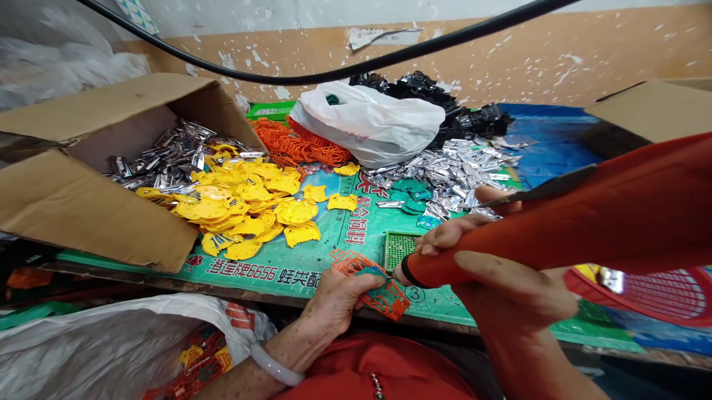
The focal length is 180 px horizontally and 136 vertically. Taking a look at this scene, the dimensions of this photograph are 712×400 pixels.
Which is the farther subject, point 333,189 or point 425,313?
point 333,189

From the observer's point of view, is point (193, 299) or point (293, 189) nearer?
point (193, 299)

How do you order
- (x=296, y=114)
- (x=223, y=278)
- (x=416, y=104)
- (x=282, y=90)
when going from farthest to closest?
(x=282, y=90), (x=296, y=114), (x=416, y=104), (x=223, y=278)

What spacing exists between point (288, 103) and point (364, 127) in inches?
23.48

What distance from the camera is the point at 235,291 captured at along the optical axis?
0.27m

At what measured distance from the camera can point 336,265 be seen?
0.25 m

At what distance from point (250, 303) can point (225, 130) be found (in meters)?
0.55

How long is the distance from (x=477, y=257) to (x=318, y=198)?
14.41 inches

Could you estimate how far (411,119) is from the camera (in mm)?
384

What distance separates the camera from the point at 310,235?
1.162ft

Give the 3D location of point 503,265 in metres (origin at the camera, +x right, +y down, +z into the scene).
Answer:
(0.078, 0.046, 0.101)

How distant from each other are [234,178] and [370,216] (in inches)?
12.88

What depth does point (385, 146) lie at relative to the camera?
1.392 feet

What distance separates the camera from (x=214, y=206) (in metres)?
0.33

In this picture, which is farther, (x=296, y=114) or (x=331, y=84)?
(x=296, y=114)

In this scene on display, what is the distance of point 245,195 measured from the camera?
0.35m

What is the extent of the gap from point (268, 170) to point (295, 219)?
19.2 centimetres

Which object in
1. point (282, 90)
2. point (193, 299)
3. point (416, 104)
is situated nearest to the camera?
point (193, 299)

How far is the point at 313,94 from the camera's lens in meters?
0.40

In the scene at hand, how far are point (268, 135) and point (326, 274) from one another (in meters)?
0.48

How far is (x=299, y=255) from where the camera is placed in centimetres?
32.5

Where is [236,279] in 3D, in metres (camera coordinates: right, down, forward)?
(-0.206, 0.180, 0.293)

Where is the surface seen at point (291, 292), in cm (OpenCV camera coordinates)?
(-10.1, 19.2, 27.3)
